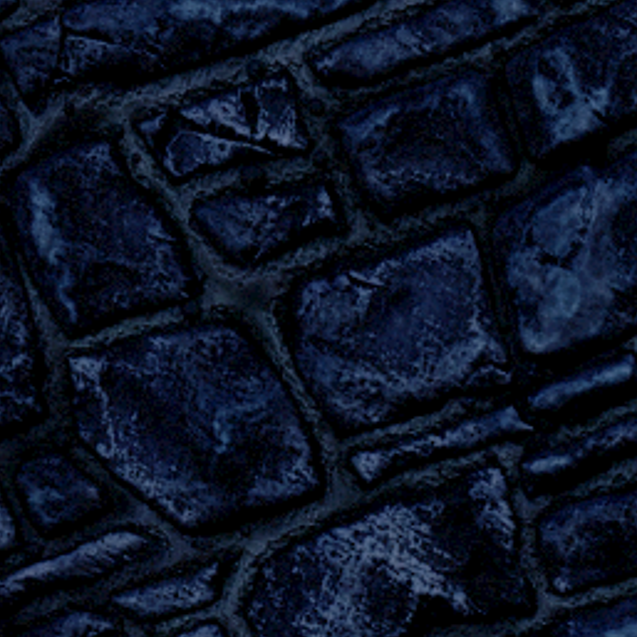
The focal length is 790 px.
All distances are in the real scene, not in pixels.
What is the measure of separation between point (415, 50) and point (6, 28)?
1.37 m

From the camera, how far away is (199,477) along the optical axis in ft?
9.88

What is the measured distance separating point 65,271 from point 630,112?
2.03m

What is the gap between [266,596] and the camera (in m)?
2.97

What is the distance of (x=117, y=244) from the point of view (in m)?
3.04

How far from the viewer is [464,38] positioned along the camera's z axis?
9.01ft

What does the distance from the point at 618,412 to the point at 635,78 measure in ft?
3.63

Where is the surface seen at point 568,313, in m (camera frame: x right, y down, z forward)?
(0.87, -0.01, 2.69)

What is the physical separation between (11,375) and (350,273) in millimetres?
1306

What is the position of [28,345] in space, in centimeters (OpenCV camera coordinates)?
(-101, 13, 313)

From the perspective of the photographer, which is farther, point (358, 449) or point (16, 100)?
point (16, 100)

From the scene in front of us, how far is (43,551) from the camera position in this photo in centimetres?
312

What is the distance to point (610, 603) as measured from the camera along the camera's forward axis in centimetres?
267

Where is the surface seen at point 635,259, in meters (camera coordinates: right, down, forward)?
(1.09, -0.20, 2.63)

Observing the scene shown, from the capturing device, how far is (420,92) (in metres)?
2.79

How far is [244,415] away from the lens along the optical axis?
296 centimetres

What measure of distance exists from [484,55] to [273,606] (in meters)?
2.09

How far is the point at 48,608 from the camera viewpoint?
3.10 meters

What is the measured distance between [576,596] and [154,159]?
7.04 feet
